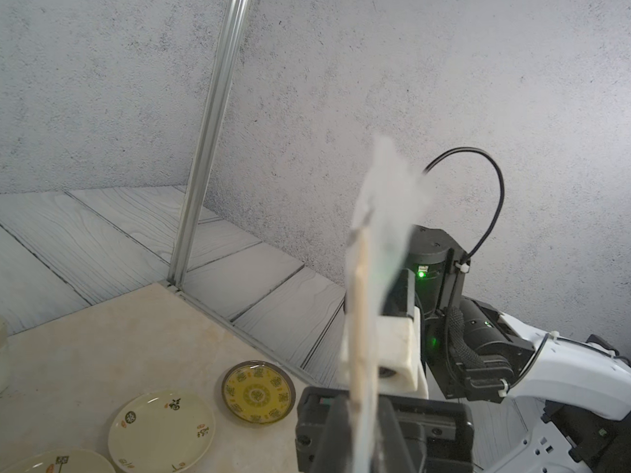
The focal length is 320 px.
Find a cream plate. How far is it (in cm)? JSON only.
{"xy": [162, 429], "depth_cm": 52.9}
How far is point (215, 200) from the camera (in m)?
0.844
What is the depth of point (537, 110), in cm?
57.8
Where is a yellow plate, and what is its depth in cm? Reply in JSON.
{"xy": [259, 393], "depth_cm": 65.7}
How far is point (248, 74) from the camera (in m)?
0.755
